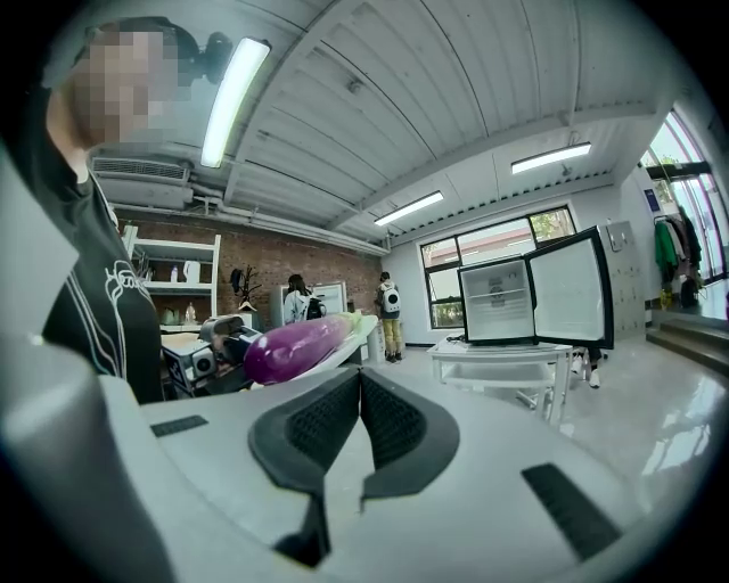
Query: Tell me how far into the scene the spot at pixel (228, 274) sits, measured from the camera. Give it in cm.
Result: That's 211.8 cm.
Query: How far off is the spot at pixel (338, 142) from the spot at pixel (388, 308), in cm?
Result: roughly 273.4 cm
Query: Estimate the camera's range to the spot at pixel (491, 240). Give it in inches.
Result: The camera is 131.8 in from the spot at pixel (491, 240).
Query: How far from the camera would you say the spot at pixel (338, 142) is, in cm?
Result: 161.3 cm, roughly.
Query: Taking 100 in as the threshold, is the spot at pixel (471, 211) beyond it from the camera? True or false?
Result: True
